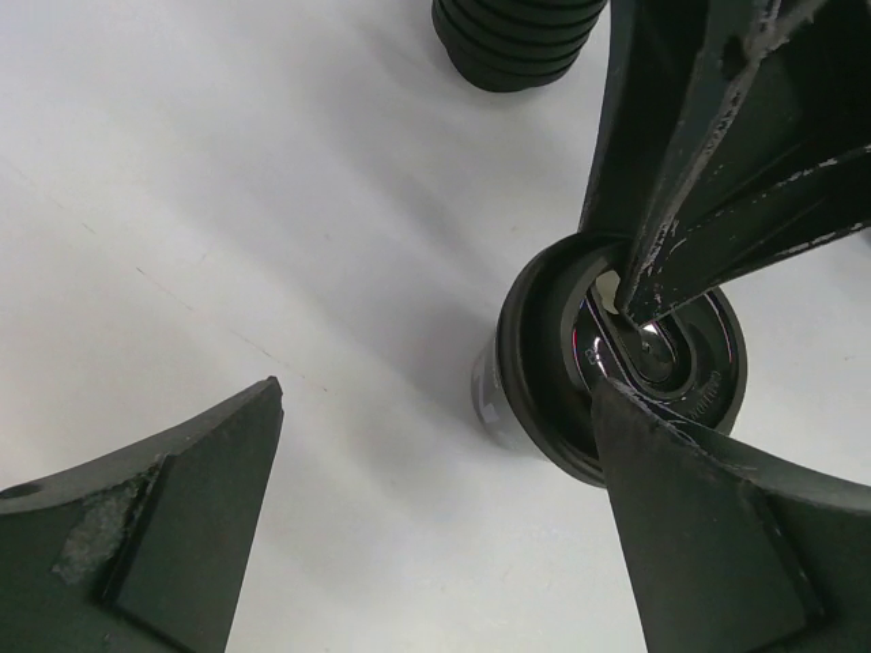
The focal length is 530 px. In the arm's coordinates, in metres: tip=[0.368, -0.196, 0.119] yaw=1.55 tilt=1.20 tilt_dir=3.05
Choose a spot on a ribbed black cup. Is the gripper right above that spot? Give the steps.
Ribbed black cup: at (509, 46)
Going straight down, the gripper lands at: (395, 439)
Error right in the picture ≈ 0.051 m
Error up in the picture ≈ 0.196 m
Picture right, in the arm's axes = (cos(yaw), sin(yaw)) = (cos(1.55), sin(1.55)) = (0.021, 1.000)
Picture up, in the arm's axes = (-sin(yaw), cos(yaw)) = (-1.000, 0.021)
Move = error right × picture right + error up × picture up = 0.051 × (0.021, 1.000) + 0.196 × (-1.000, 0.021) = (-0.195, 0.055) m
Goal = tip + move = (0.368, -0.196) + (-0.195, 0.055) = (0.173, -0.141) m
Distance to move = √((-0.195)² + 0.055²) = 0.203 m
Lined up (within 0.02 m)? 0.203 ≥ 0.02, so no
